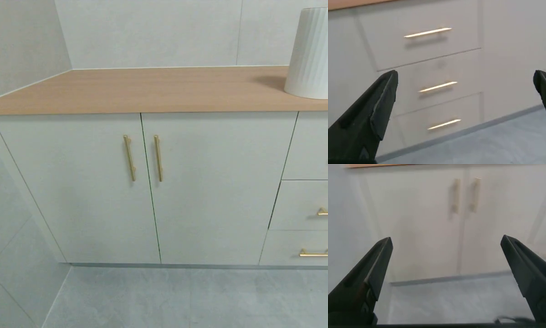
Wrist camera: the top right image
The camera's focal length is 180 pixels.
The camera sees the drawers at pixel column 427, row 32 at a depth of 59.7 centimeters.
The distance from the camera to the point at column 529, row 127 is 93.1 centimeters.
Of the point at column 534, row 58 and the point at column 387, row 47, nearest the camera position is the point at column 387, row 47.
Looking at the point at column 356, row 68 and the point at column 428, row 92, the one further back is the point at column 428, row 92.
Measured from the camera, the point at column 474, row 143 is 90.8 centimeters away.
